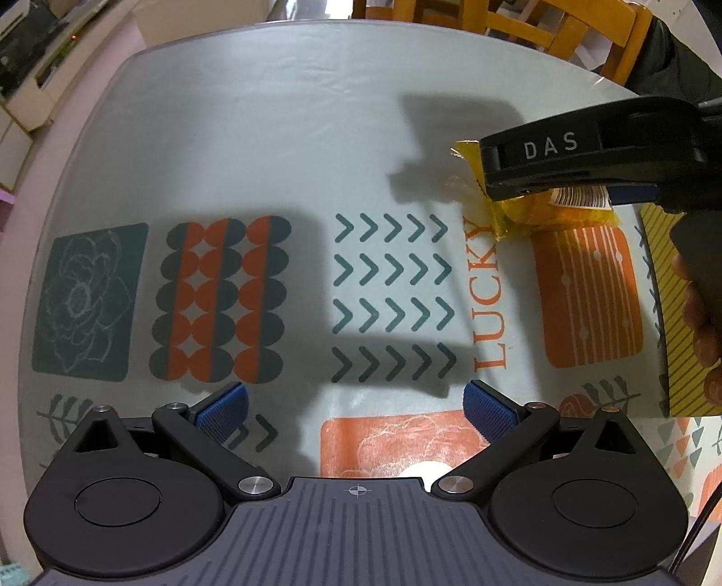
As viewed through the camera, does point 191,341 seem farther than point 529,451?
Yes

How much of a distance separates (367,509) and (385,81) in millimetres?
274

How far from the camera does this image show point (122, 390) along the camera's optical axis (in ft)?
0.52

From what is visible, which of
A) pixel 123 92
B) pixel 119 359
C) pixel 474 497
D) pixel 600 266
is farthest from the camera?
pixel 123 92

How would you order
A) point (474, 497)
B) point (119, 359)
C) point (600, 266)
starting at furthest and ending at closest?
1. point (600, 266)
2. point (119, 359)
3. point (474, 497)

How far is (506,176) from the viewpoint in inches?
3.99

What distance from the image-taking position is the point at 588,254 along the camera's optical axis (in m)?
0.20

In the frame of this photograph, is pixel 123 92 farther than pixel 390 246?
Yes

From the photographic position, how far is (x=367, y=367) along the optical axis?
17.0 centimetres

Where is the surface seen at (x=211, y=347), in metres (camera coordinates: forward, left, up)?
(0.168, 0.077, -0.021)

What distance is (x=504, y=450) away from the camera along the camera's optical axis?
7.2 cm

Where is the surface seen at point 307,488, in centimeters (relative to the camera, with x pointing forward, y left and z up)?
(6.1, 1.0, -3.6)

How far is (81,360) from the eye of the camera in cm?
15.9

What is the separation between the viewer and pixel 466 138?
0.21 metres

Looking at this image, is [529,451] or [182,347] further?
[182,347]

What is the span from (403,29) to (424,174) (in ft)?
0.64

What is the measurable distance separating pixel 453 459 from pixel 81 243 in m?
0.28

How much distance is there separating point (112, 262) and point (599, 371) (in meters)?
0.32

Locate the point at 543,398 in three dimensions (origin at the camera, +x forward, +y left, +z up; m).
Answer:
(0.171, -0.108, -0.053)

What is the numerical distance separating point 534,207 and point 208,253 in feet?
0.62

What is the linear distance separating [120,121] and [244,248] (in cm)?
19.3

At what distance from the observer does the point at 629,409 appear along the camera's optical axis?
171 millimetres

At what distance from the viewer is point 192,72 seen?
22.1cm
